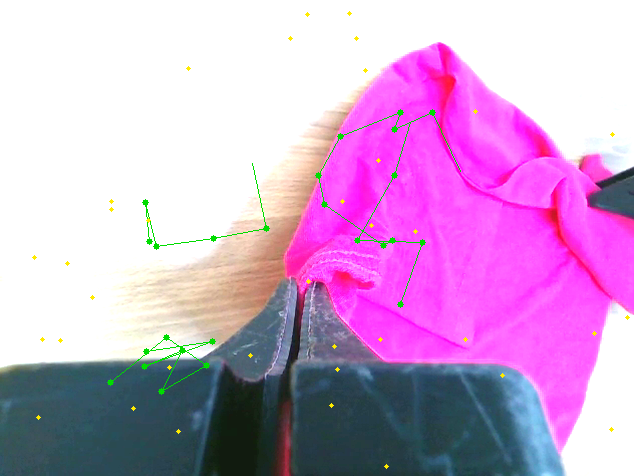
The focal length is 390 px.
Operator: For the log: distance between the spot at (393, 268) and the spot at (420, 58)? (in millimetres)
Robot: 156
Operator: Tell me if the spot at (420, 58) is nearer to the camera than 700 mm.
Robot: yes
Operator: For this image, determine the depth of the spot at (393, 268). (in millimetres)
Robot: 285
